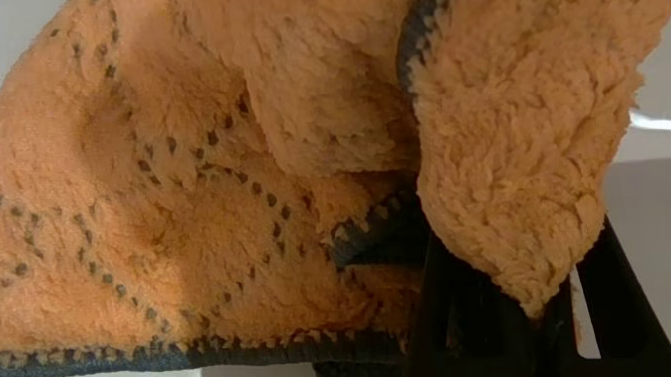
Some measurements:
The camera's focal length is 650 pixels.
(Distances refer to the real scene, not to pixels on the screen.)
Between the spot at pixel x=271, y=231 and the spot at pixel x=320, y=266, the distance is 1.1 cm.
The estimated depth of the spot at pixel x=320, y=266 from the camera is 11.9 cm.
The spot at pixel x=54, y=366 lies at roughly 12.3 cm from the camera.
The spot at pixel x=263, y=282 lies at roughly 12.1 cm from the camera.
From the viewpoint of this photo, the spot at pixel x=178, y=348 is 12.4 cm away.
The estimated depth of the spot at pixel x=62, y=237 from the camera is 12.0 cm.
The spot at pixel x=271, y=231 appears at a camera distance of 12.1 cm.
